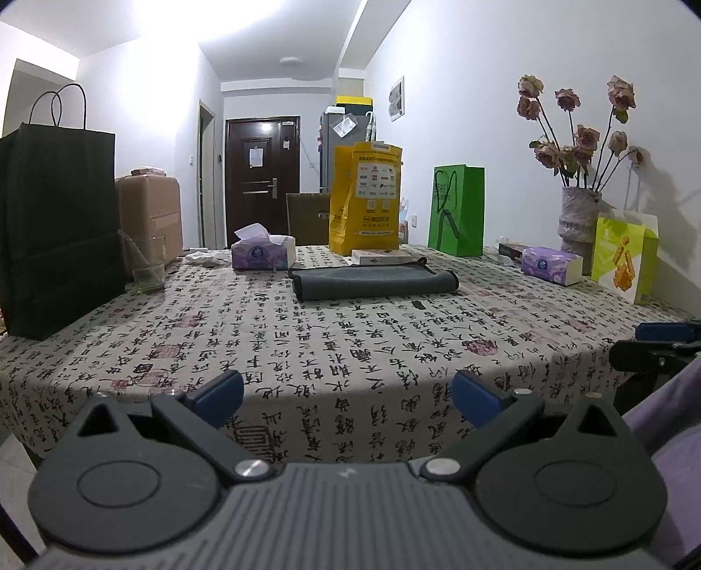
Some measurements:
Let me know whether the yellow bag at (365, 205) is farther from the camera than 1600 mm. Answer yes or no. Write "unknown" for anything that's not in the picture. no
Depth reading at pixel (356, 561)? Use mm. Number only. 36
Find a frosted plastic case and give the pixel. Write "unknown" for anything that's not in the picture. unknown
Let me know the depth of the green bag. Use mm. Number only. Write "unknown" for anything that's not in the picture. 891
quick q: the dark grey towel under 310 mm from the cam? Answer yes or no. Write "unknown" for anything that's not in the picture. no
